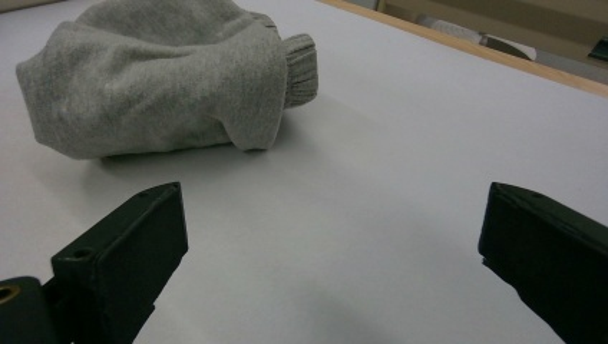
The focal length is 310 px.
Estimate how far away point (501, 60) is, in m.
0.385
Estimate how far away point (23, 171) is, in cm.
18.5
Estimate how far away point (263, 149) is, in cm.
21.3
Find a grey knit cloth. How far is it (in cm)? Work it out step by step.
Location: (164, 75)
Opposite edges: (21, 83), (316, 67)
Size in the image = sqrt((316 - 21)**2 + (83 - 67)**2) = 295 px
True size ~ 15.9 cm
Distance = focal length * true size / size in the image = 310 * 15.9 / 295 = 16.7 cm
